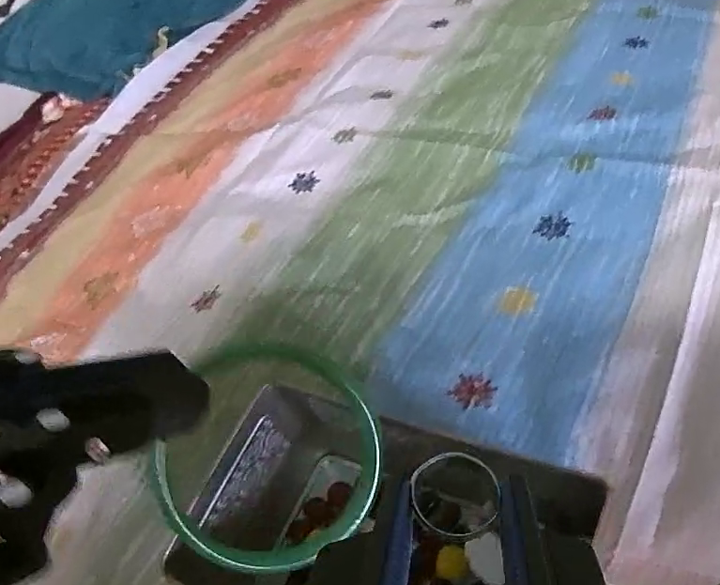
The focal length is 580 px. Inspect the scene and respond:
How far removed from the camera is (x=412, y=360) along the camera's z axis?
0.963ft

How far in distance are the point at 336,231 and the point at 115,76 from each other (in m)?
0.504

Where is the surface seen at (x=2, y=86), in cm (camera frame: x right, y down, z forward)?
(-61.9, -35.9, 80.1)

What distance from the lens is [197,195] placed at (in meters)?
0.460

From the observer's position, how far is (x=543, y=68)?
0.430 metres

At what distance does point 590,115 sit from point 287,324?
253 millimetres

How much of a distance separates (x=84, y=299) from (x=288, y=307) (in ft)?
0.662

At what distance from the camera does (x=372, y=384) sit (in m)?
0.291

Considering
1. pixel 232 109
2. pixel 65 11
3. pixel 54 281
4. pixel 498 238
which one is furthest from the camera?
pixel 65 11

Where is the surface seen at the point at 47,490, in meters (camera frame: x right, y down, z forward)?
(-0.065, 0.037, 0.099)

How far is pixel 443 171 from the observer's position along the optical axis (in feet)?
1.266

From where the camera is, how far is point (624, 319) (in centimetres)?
26.5

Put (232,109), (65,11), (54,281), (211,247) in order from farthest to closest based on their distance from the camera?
(65,11) → (232,109) → (54,281) → (211,247)

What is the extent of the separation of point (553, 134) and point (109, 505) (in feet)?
1.198

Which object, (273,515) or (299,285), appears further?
(299,285)

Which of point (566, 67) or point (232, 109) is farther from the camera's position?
point (232, 109)

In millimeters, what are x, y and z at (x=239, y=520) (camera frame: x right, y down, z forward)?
(-52, 92, 223)

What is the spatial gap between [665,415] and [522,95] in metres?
0.282

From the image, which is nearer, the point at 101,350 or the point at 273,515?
the point at 273,515

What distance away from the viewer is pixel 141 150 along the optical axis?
1.854 feet

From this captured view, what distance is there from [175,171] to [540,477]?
17.23 inches

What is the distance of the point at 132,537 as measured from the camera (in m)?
0.269

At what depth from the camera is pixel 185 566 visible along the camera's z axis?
0.617 ft
